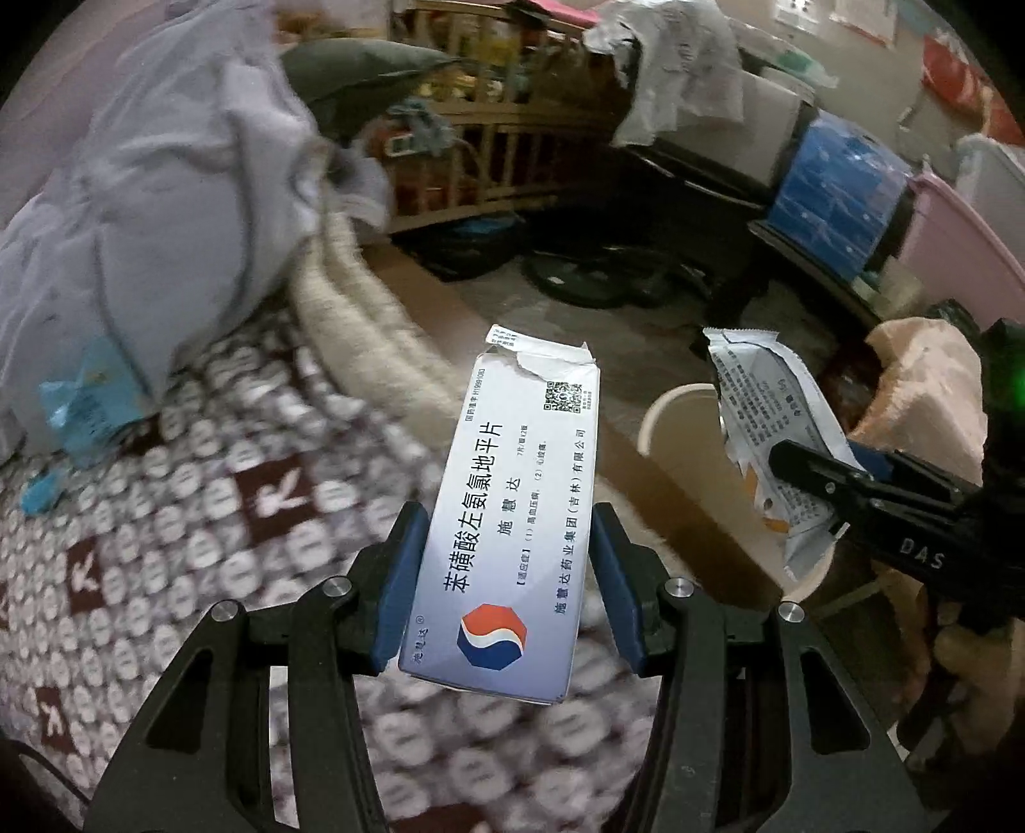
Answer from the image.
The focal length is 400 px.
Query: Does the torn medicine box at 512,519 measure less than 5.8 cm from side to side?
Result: yes
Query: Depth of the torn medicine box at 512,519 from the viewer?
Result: 11 cm
